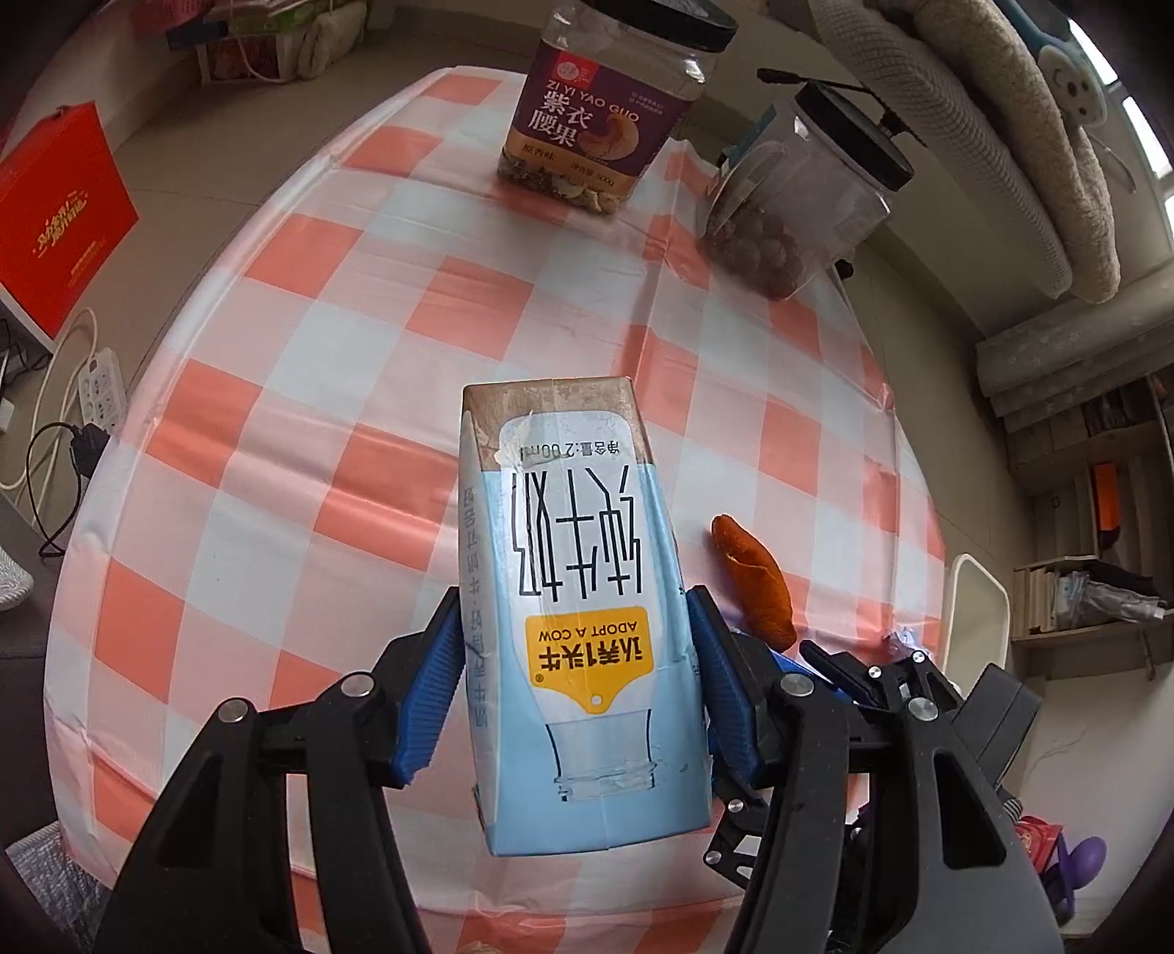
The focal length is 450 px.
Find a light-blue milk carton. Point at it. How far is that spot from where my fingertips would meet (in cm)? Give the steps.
Where the fingertips would meet: pixel (577, 603), depth ≈ 13.1 cm
Light-blue milk carton: pixel (572, 588), depth ≈ 9.8 cm
Forward = object depth - fingertip depth = 9.8 - 13.1 = -3.3 cm
Right of the fingertips ≈ -0.1 cm
Down from the fingertips ≈ -1.2 cm
Distance = sqrt(forward^2 + right^2 + down^2) = sqrt((-3.3)^2 + (-0.1)^2 + (-1.2)^2) = 3.5 cm
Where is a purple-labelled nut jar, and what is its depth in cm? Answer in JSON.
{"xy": [616, 111], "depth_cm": 18.9}
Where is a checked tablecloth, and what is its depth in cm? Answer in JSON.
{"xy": [308, 412], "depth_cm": 18.8}
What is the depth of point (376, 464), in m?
0.194
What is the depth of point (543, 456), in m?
0.110
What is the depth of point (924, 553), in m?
0.315
